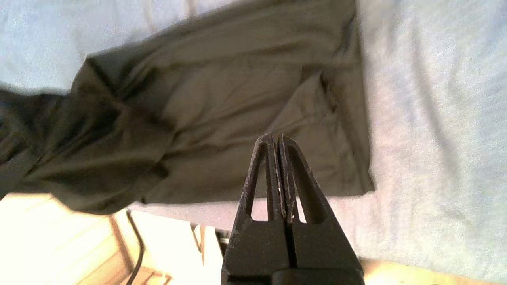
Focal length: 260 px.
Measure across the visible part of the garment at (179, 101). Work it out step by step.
Physical size ≈ 24.5 cm
Opposite edges: (174, 26), (187, 202)
Apparent size = √((187 − 174)² + (202 − 26)²) = 176 px
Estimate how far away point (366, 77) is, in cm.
24.4
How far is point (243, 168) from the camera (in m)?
0.33
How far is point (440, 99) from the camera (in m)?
0.23
